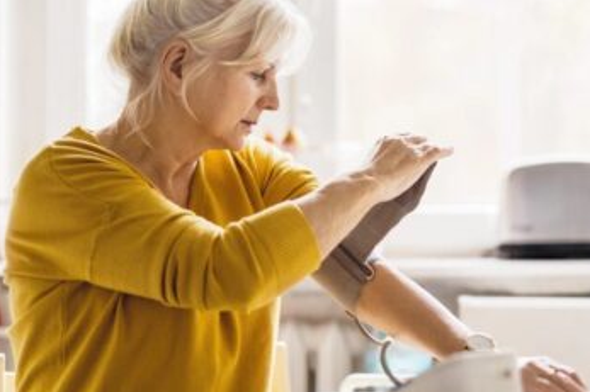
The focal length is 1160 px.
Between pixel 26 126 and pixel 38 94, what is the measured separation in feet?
0.26

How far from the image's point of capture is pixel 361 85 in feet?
8.53

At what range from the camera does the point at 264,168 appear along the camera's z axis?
158 centimetres

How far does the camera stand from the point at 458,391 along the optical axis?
104 centimetres

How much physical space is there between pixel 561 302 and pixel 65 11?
4.24 feet

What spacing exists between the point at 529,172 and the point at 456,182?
1.08 feet

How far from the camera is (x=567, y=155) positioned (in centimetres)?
235

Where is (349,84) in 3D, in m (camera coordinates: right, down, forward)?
(0.12, -0.25, 2.60)

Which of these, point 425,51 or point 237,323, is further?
point 425,51

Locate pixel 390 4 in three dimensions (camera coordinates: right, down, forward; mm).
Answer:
(214, -433, 2601)

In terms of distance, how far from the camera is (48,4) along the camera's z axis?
2.64 meters

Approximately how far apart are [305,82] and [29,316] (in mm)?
1286

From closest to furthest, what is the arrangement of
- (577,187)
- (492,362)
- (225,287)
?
1. (492,362)
2. (225,287)
3. (577,187)

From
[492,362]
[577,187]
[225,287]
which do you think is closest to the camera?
[492,362]

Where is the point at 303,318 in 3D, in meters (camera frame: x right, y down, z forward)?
(0.02, 0.26, 2.45)

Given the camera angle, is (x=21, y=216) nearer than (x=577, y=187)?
Yes

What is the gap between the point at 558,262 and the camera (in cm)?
226

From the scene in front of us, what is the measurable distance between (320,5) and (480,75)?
39 cm

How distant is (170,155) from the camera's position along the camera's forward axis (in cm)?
147

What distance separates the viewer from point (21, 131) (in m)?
2.67

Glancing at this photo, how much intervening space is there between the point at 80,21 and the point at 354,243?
1.36 m

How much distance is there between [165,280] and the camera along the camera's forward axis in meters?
1.25

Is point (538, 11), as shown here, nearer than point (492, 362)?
No
